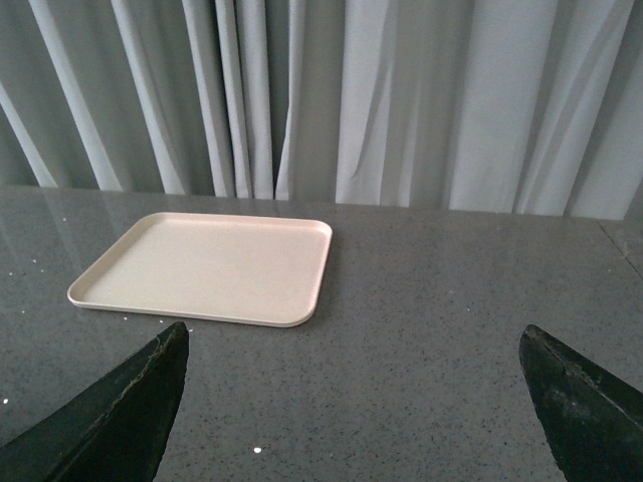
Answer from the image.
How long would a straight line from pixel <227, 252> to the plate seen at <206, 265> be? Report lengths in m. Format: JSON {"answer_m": 0.039}
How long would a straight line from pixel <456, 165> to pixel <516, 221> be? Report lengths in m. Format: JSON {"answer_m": 0.133}
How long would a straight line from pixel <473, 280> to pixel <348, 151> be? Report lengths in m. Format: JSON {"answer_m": 0.268}
